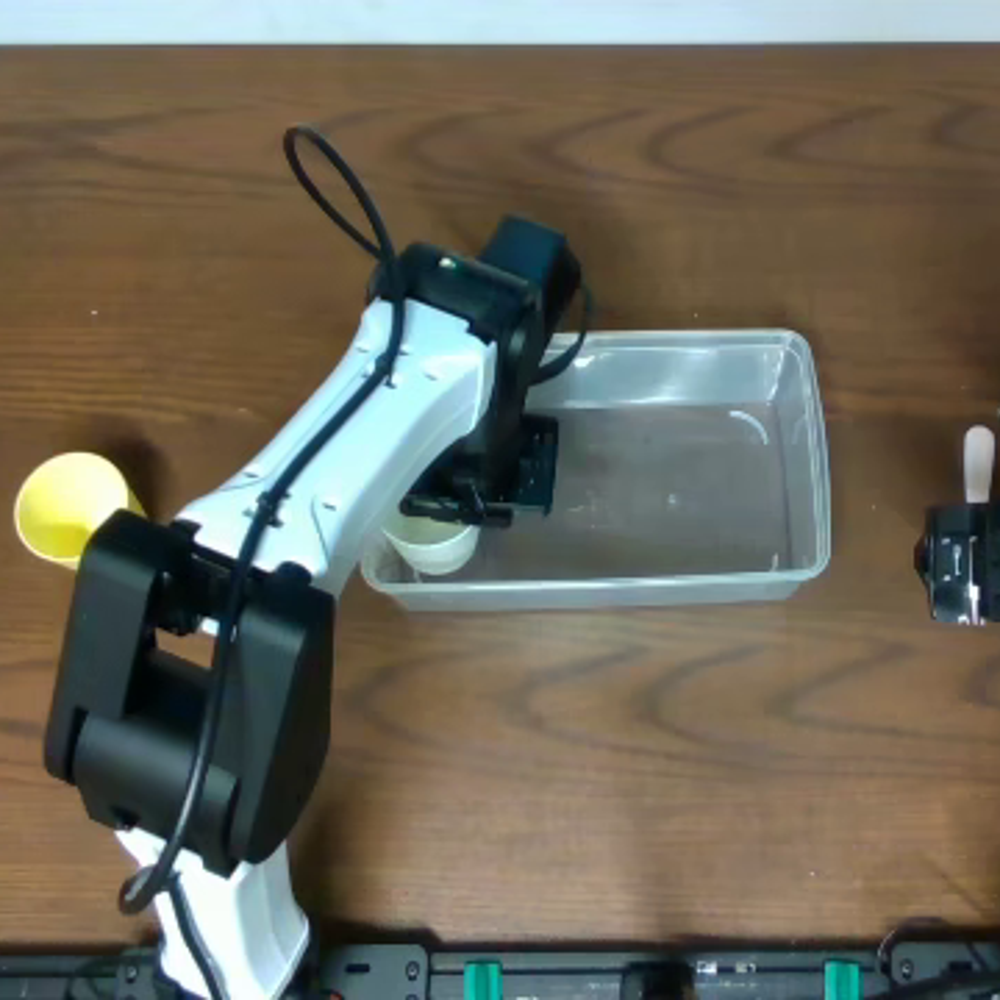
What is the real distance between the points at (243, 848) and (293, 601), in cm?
10.1
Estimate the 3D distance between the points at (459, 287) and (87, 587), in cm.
23.2
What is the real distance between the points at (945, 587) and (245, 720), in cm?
41.2
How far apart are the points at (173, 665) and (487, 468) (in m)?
0.265
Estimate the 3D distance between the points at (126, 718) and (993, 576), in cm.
45.0
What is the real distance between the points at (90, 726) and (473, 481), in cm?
30.7
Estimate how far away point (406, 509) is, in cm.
78.2
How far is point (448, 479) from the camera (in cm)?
75.4
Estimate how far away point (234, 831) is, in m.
0.479
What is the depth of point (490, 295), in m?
0.610
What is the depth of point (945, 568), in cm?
70.7
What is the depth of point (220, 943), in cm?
59.0
